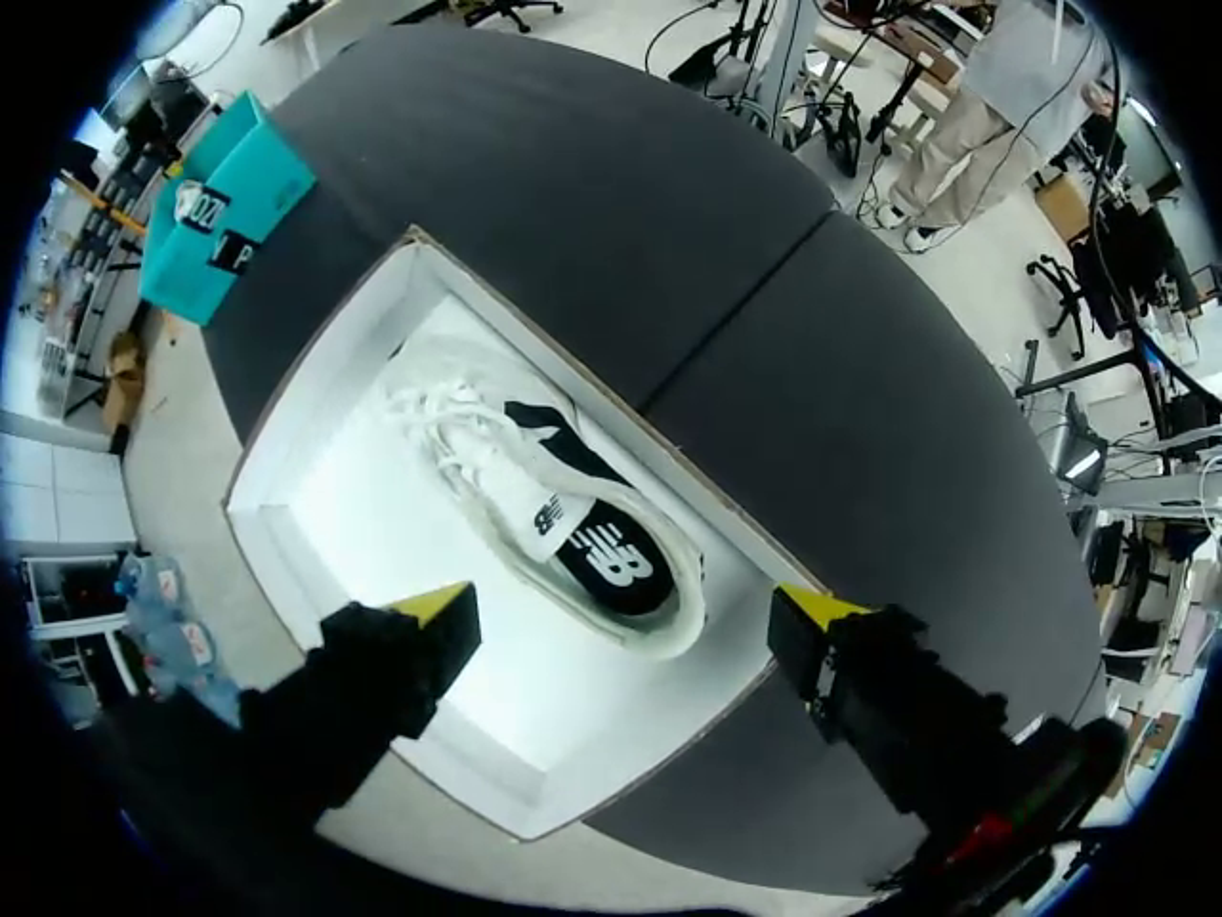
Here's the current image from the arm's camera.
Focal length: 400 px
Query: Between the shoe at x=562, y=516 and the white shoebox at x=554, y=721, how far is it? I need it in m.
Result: About 0.209 meters.
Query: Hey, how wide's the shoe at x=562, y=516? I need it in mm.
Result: About 84 millimeters, judging by the image.
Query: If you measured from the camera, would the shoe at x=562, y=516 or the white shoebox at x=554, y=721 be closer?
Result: The shoe, I think.
